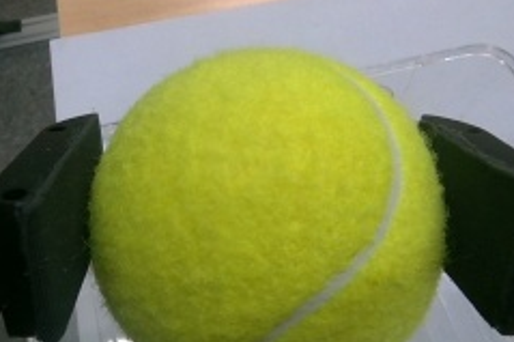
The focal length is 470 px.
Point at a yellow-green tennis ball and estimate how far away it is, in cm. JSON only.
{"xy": [267, 203], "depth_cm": 7.8}
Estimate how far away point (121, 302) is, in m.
0.090
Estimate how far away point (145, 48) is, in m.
0.264
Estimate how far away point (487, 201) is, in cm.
8.5
